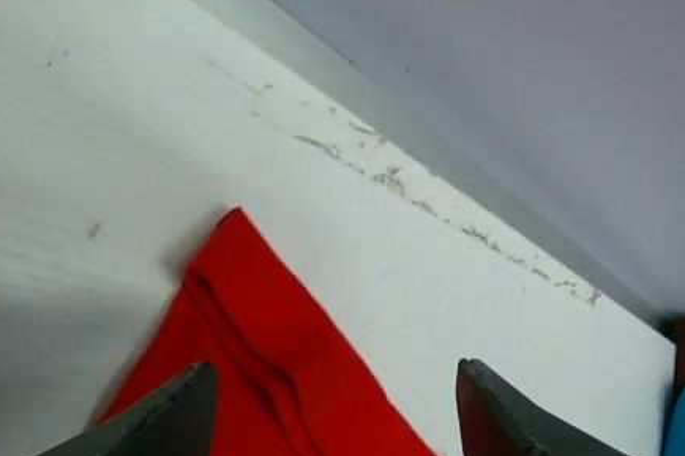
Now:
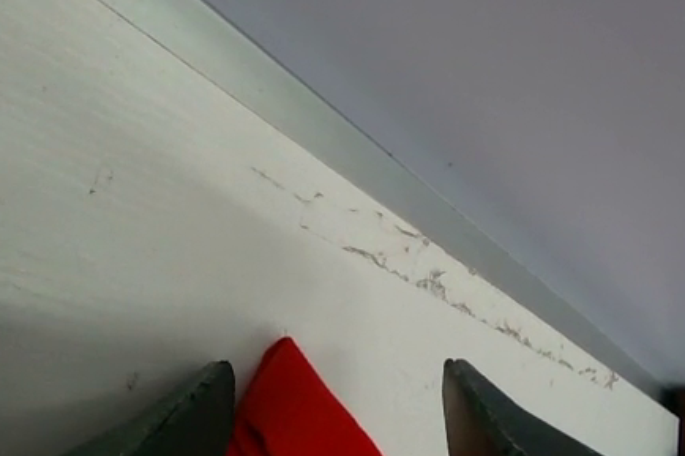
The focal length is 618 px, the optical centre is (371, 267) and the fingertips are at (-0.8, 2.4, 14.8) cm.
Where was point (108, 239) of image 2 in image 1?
[65, 105]
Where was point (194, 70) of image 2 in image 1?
out of view
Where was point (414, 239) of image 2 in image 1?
[369, 135]
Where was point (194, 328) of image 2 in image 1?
[149, 191]
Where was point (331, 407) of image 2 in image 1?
[282, 274]
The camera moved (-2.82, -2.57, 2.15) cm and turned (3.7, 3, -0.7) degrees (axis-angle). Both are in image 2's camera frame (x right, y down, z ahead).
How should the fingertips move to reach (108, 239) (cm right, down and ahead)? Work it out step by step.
Match in image 1: (65, 105)
Lens distortion: small
Without the rotation = (65, 105) rotated by (-3.7, -3, 0.7) degrees = (30, 139)
Parallax in y = 139 - 239 = -100 px
Pixels from centre = 139 - 267 = -128 px
Depth = (focal length · move down - pixels from centre · move ahead) / parallax = (618 · (-2.57) - (-128) · 2.15) / (-100) = (-1588.26 - (-275.2)) / (-100) = -1313.06 / (-100) = 13.1 cm
Right of the camera = (x - centre x) · depth / focal length = (108 - 371) · 13.1 / 618 = -5.6 cm
Down from the camera = (y - centre y) · depth / focal length = (239 - 267) · 13.1 / 618 = -0.6 cm
From the fingertips = (right, down, depth) - fingertips = (-5.6, -0.6, 13.1) - (-0.8, 2.4, 14.8) = (-4.8, -3.0, -1.7) cm
Between the fingers? no
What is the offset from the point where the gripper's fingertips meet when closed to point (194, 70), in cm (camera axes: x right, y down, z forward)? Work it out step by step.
Match in image 1: out of view, so can't triangulate
Depth ≈ 14.7 cm
Right of the camera = (x - centre x) · depth / focal length = (194 - 371) · 14.7 / 618 = -4.2 cm
Down from the camera = (y - centre y) · depth / focal length = (70 - 267) · 14.7 / 618 = -4.7 cm
From the fingertips = (right, down, depth) - fingertips = (-4.2, -4.7, 14.7) - (-0.8, 2.4, 14.8) = (-3.4, -7.1, -0.1) cm
Between the fingers? no
